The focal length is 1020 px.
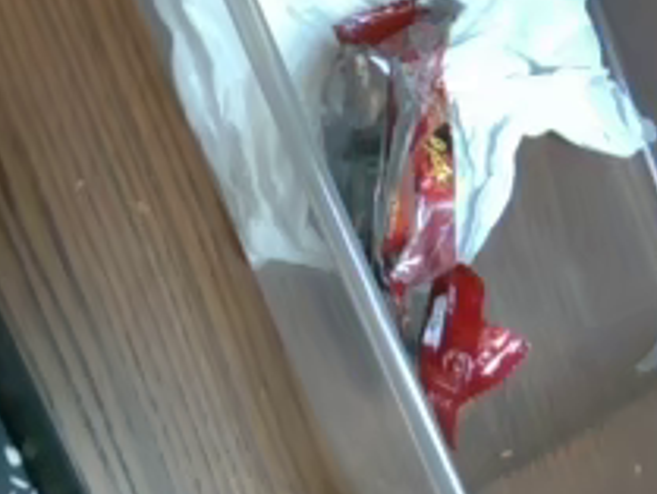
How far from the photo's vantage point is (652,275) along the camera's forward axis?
0.42m

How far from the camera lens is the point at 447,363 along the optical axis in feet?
1.08

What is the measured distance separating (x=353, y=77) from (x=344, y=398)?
104 mm

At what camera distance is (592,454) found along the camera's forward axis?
16.12 inches

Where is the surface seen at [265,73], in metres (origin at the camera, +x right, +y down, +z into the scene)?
(-0.017, -0.042, 0.259)

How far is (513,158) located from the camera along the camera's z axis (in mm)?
397

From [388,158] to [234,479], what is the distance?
4.73 inches

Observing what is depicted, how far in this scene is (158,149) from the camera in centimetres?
33.9

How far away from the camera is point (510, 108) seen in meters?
0.37

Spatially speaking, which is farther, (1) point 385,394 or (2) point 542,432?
(2) point 542,432

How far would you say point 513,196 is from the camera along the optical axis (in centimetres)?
39.7

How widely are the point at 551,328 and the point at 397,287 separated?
0.10m

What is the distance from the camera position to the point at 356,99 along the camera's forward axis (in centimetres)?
31.9

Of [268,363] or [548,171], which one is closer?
[268,363]

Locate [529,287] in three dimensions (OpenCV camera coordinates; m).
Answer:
(0.071, 0.016, 0.399)

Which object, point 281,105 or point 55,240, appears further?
point 55,240

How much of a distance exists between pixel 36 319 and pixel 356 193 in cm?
10.8

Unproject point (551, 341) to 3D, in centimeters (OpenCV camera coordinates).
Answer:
(8.0, 3.6, 40.2)

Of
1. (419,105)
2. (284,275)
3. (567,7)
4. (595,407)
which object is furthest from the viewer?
(595,407)

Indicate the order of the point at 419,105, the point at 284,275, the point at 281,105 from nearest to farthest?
the point at 281,105, the point at 419,105, the point at 284,275

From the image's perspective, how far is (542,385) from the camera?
1.314ft

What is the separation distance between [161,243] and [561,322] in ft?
0.52
